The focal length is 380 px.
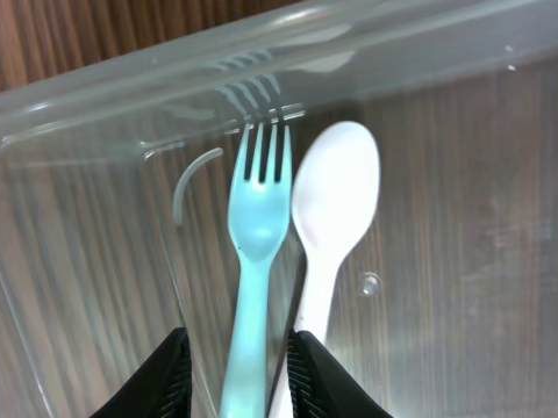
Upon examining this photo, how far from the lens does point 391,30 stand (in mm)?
147

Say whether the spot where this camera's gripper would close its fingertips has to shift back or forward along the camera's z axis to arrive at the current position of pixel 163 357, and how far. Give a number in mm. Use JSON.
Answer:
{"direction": "back", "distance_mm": 22}

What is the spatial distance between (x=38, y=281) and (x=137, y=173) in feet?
0.241

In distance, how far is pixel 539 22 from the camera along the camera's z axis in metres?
0.147

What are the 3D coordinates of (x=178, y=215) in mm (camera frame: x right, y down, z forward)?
(-44, 3, 162)

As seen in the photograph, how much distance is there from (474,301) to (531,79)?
9.4cm

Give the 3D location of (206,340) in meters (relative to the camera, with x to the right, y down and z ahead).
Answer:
(-0.035, 0.063, 0.177)

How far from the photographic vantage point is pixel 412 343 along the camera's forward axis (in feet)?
0.585

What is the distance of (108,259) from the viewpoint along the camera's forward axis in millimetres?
167

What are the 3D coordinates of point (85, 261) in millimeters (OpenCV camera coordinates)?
(-89, 24, 167)

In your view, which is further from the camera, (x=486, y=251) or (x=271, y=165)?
(x=486, y=251)

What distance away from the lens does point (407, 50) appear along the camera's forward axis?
0.148 m

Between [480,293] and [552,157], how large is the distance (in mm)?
63

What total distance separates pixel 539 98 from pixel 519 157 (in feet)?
0.077

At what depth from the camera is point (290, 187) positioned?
5.76 inches

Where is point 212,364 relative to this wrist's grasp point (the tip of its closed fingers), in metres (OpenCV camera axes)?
(-0.025, 0.040, 0.085)

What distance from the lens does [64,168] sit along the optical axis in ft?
0.514

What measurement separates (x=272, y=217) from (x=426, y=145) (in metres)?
0.069

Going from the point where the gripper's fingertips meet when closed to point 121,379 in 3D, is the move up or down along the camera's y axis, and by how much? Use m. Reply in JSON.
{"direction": "down", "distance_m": 0.051}

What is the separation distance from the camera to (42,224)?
0.162m

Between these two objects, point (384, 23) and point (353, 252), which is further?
point (353, 252)

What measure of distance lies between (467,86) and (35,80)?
0.573ft

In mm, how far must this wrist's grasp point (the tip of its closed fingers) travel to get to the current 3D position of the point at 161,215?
87

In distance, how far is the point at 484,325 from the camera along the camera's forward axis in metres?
0.177
